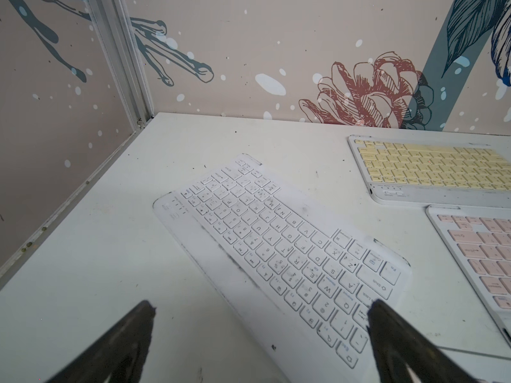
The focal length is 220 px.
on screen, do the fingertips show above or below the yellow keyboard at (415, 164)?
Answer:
below
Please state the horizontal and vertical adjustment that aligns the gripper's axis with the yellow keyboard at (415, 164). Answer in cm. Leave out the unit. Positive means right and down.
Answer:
23.4, 2.9
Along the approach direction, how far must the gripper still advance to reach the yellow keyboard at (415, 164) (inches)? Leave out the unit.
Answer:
9.5
